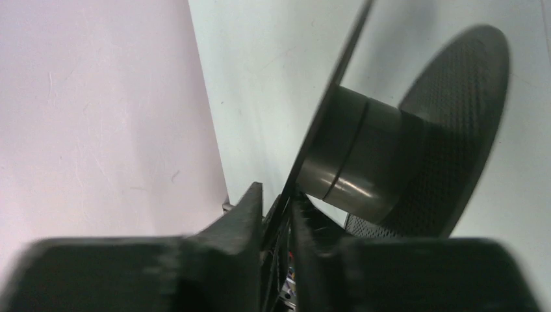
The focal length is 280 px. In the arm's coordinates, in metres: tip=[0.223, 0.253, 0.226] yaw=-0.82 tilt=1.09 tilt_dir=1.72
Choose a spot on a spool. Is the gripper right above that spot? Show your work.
Spool: at (364, 149)
Where the gripper would land: (325, 175)
Gap right in the picture ≈ 0.010 m
Gap up in the picture ≈ 0.015 m
Picture right, in the arm's axes = (cos(yaw), sin(yaw)) = (cos(-0.82), sin(-0.82)) = (0.682, -0.731)
Picture up, in the arm's axes = (-sin(yaw), cos(yaw)) = (0.731, 0.682)
Move = gap right * picture right + gap up * picture up = 0.010 * (0.682, -0.731) + 0.015 * (0.731, 0.682) = (0.018, 0.003) m
Goal = tip + move = (0.223, 0.253) + (0.018, 0.003) = (0.241, 0.256) m
Length of the move = sqrt(0.018^2 + 0.003^2) = 0.018 m
Lined up (within 0.02 m)? 0.018 < 0.02, so yes
